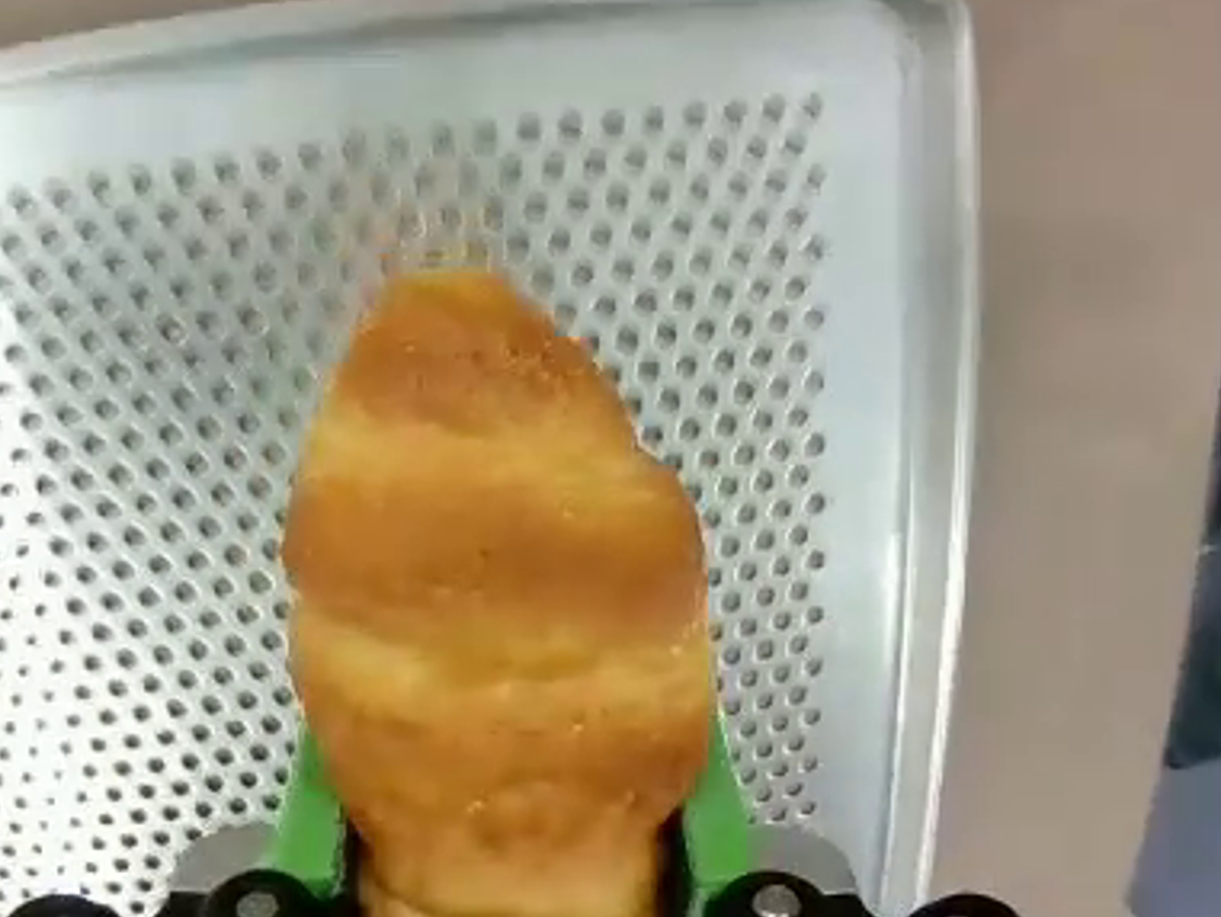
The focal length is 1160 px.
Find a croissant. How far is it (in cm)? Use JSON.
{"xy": [498, 623], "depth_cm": 10.8}
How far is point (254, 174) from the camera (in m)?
0.212
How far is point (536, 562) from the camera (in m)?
0.108
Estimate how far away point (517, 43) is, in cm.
20.8
